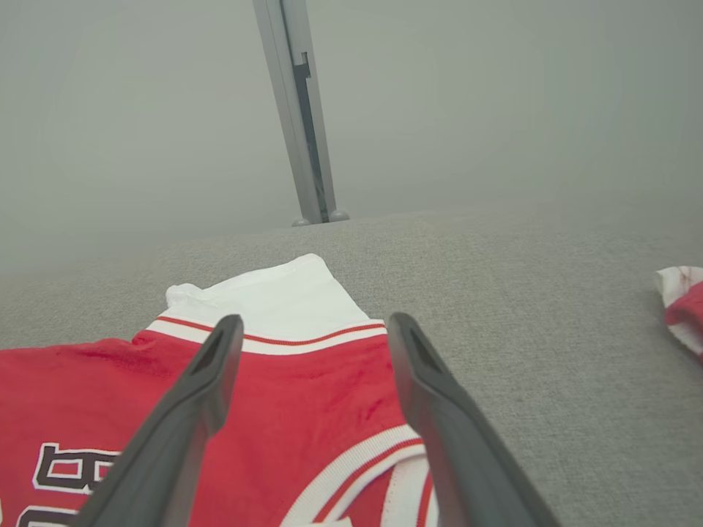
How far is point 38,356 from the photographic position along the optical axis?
22.8 cm

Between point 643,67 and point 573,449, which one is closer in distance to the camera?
point 573,449

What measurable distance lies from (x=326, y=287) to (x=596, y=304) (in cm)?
17.4

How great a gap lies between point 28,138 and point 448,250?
765 mm

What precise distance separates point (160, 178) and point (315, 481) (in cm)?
66.5

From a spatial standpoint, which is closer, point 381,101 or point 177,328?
point 177,328

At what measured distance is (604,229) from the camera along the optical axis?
12.50 inches

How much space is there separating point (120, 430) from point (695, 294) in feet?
1.037

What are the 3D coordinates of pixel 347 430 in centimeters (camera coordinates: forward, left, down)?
(16.6, 0.2, 8.0)

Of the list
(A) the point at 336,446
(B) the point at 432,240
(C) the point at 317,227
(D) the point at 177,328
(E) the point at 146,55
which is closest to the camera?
(A) the point at 336,446

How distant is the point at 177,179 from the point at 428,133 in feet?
1.510

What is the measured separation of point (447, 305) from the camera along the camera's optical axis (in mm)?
247

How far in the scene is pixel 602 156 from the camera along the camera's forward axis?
2.204 ft

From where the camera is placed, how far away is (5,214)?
26.54 inches

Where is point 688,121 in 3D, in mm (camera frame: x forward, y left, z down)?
(642, -545, -230)

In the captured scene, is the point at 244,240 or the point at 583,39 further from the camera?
the point at 583,39

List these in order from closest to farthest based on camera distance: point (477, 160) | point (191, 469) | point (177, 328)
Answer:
point (191, 469) → point (177, 328) → point (477, 160)

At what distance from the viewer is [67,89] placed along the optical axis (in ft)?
1.854

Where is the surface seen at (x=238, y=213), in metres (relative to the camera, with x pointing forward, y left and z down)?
(0.700, 0.226, -0.100)

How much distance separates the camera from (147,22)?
52.8cm

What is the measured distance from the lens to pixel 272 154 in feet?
2.113

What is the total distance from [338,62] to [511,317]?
50.5 centimetres

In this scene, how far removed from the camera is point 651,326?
0.219 meters
